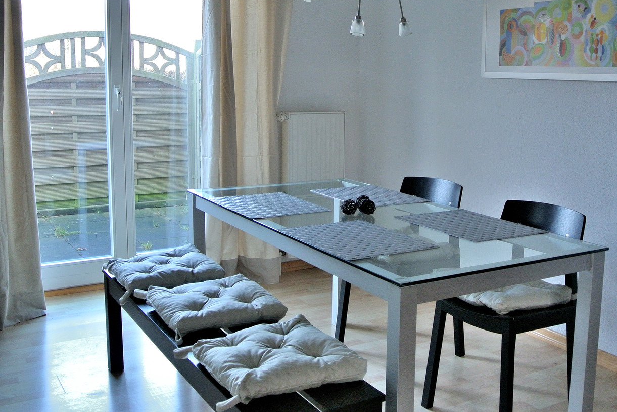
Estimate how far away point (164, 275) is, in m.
2.902
